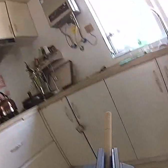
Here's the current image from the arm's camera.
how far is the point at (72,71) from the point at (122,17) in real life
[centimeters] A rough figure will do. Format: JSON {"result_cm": 80}
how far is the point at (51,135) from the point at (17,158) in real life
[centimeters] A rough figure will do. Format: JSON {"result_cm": 44}
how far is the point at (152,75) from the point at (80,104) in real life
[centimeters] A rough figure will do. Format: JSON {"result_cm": 58}
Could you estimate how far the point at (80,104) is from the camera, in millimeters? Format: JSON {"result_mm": 1174}
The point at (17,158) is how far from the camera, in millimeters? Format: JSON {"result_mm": 1059}
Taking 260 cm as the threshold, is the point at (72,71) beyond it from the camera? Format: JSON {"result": false}
